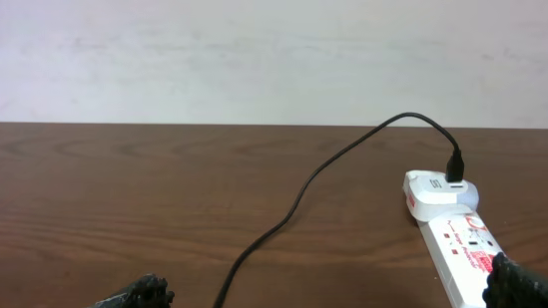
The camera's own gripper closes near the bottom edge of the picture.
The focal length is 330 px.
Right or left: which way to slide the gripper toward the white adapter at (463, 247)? right
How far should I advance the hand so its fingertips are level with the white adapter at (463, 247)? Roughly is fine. 18 centimeters
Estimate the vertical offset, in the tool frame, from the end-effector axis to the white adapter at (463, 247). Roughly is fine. 12 centimeters down
